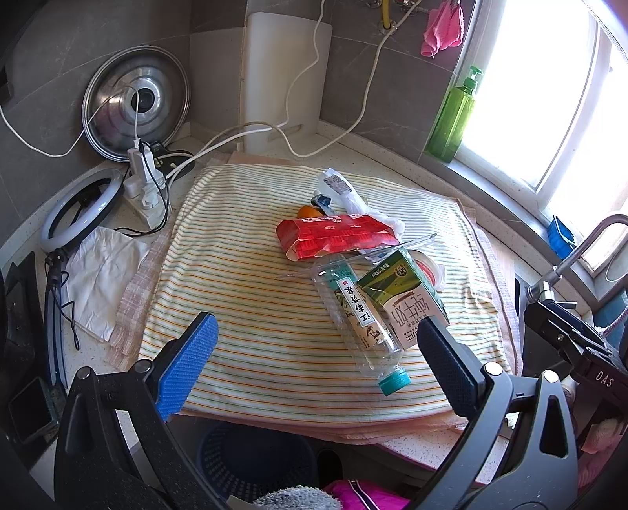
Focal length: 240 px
Would you say point column 194, row 399 is behind point column 315, row 47, depth-wise, from the camera's view? Answer: no
depth from camera for point column 263, row 397 Answer: about 239 millimetres
Find the distance between point column 218, row 262 and the camera. Answer: about 332 millimetres
So how far away from us is point column 356, row 48 in this picture? Answer: about 465 millimetres
closest to cam between point column 287, row 321 and point column 176, row 192? Answer: point column 287, row 321
Can you estimate how far point column 218, row 262 is from point column 263, row 397? Answer: about 196 millimetres
